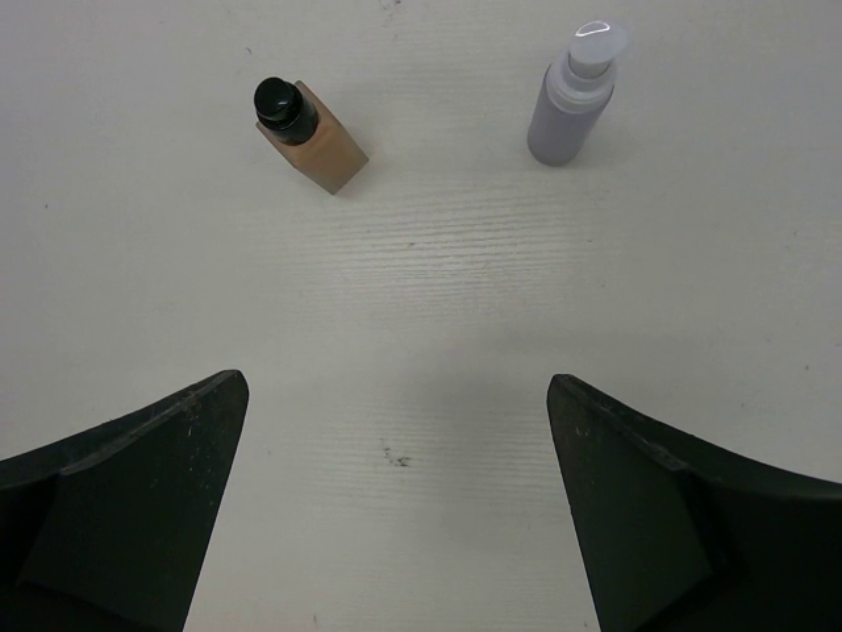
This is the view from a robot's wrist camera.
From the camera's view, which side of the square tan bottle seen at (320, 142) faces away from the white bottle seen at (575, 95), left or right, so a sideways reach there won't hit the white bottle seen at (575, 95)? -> left
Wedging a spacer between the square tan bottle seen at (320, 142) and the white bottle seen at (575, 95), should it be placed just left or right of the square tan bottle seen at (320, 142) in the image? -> right
